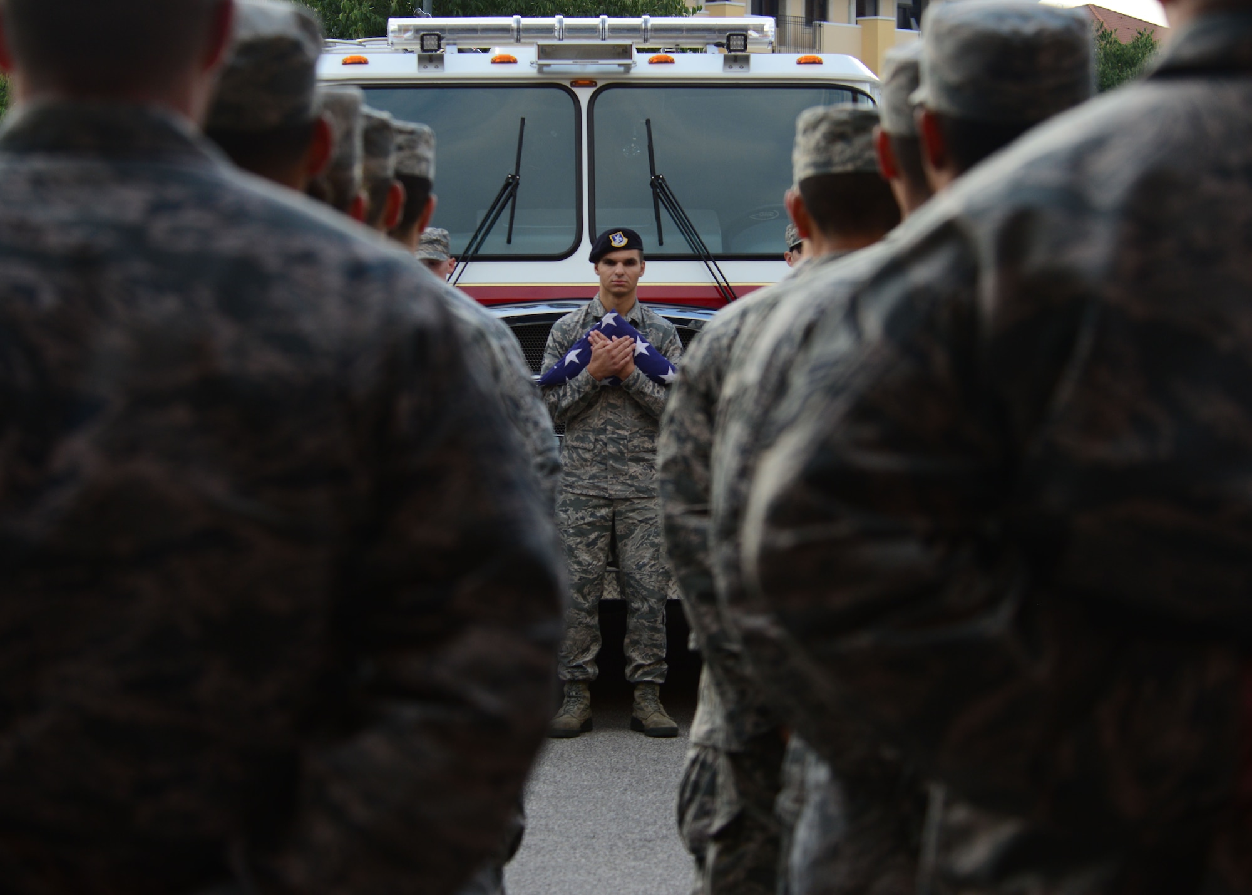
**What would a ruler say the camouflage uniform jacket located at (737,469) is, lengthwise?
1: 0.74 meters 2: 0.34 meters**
1

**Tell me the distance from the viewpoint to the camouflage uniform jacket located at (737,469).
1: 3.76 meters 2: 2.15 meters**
1

